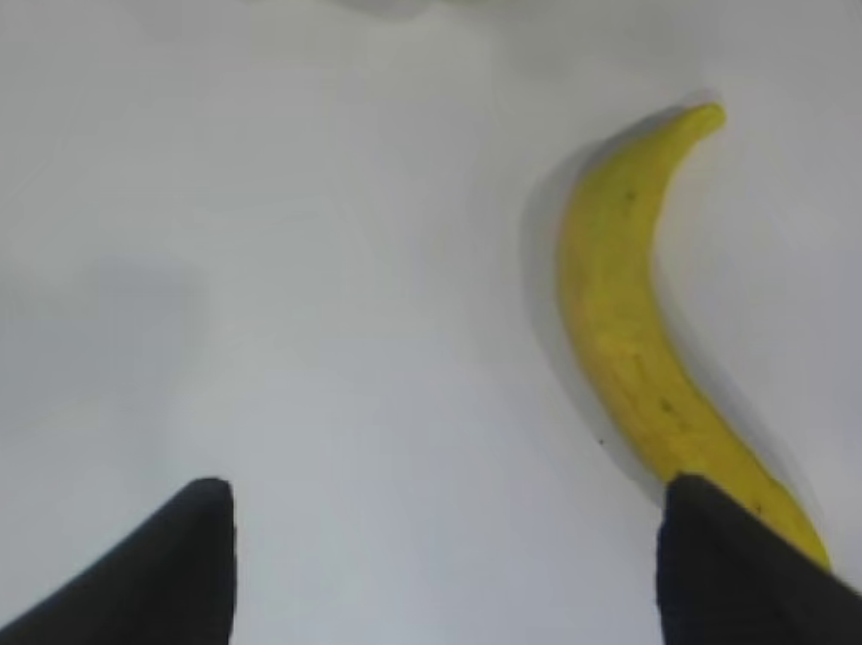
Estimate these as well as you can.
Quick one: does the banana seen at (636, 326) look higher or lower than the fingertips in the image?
Higher.
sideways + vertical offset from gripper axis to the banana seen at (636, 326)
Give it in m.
Right 0.072 meters / down 0.043 meters.
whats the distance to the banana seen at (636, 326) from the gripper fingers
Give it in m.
Roughly 0.207 meters.
